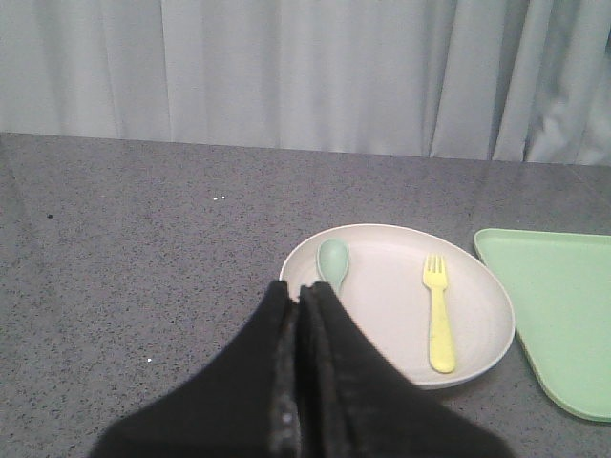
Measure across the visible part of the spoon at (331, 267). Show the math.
True span ≈ 3.3 cm
Edges: (317, 267), (347, 267)
Span in the image = 347 − 317 = 30 px
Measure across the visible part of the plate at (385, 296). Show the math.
True span ≈ 22.1 cm
Edges: (319, 233), (499, 358)
Span in the image = √((499 − 319)² + (358 − 233)²) = 219 px
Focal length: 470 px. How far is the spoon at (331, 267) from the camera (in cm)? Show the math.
Depth = focal length × true span ÷ span in the image = 470 × 3.3 ÷ 30 = 51.7 cm
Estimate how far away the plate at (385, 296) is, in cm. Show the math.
Depth = focal length × true span ÷ span in the image = 470 × 22.1 ÷ 219 = 47.4 cm
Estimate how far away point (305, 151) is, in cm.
80.3
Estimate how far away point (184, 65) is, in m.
0.737
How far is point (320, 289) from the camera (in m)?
0.115
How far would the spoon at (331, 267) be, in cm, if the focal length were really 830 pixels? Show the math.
Depth = focal length × true span ÷ span in the image = 830 × 3.3 ÷ 30 = 91.3 cm
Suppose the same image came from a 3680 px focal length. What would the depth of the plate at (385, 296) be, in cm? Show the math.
Depth = focal length × true span ÷ span in the image = 3680 × 22.1 ÷ 219 = 371.4 cm
